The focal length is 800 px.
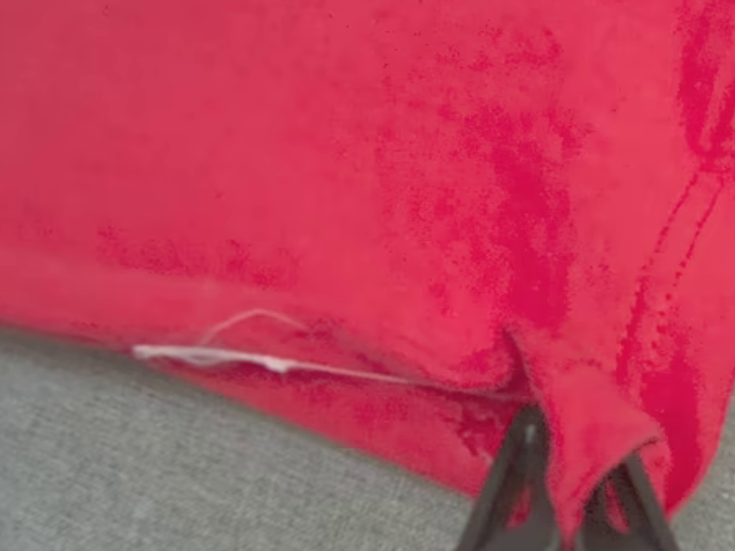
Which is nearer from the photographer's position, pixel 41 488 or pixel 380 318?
pixel 380 318

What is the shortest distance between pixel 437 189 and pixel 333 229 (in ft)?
0.072

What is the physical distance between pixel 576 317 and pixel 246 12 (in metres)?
0.106

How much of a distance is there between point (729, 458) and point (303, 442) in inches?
3.08

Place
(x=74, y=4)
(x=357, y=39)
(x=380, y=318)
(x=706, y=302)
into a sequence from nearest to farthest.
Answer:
(x=706, y=302) < (x=380, y=318) < (x=357, y=39) < (x=74, y=4)

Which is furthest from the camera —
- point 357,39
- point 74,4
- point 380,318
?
point 74,4

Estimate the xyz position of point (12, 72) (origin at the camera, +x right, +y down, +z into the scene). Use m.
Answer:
(-0.082, -0.047, 0.214)

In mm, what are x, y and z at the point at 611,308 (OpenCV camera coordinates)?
(41, 6, 132)

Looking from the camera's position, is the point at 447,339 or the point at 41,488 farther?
the point at 41,488

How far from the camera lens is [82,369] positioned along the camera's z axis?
0.602 feet

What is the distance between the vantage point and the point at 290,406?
0.512 feet

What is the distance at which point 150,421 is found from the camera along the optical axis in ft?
0.564

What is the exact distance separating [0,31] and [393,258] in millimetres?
126

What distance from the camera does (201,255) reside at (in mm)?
174

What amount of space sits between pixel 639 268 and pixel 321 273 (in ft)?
0.202

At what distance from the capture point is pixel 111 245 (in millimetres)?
185

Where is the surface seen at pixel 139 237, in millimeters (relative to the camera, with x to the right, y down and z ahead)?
(-47, -7, 182)

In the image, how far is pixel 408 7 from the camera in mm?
175

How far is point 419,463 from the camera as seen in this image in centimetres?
14.1

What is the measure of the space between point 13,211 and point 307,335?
0.085 metres

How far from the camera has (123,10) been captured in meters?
0.207

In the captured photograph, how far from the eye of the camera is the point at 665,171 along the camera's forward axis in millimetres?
138

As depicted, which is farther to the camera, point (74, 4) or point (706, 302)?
point (74, 4)
